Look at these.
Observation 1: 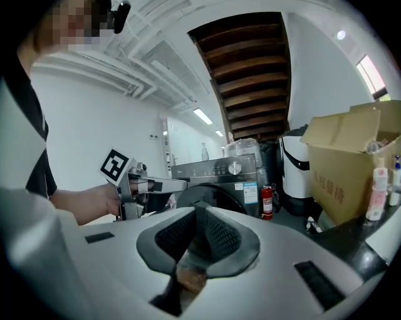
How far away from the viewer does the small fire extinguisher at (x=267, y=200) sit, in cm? 93.8
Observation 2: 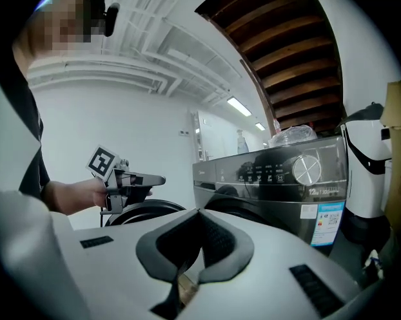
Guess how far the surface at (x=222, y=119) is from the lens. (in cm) 257.8
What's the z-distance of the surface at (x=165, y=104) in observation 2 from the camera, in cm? 155.2
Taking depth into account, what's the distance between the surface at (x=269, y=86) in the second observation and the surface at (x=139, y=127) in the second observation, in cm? 190.9
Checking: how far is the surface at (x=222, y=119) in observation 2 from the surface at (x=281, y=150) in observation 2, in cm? 267.2
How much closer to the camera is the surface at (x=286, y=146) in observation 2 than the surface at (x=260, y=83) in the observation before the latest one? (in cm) 88.3
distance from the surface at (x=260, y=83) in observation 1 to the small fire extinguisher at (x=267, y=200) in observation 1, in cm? 167.6
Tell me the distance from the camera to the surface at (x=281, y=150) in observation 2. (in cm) 19.1
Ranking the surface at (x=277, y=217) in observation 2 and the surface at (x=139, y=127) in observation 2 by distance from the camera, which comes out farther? surface at (x=139, y=127) in observation 2
